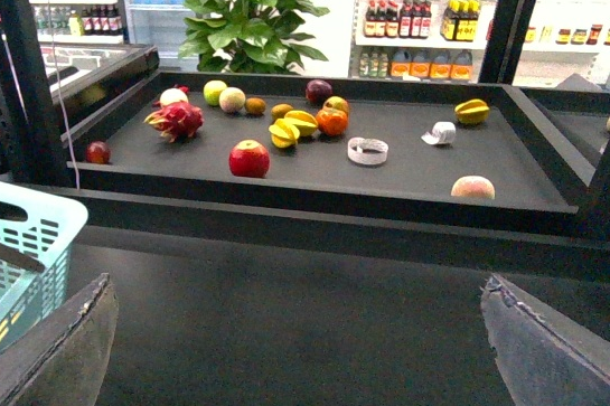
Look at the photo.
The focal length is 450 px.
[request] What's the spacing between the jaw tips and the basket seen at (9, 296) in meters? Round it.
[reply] 0.43
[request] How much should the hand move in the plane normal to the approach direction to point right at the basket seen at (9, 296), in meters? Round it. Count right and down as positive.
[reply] -0.25, 0.25
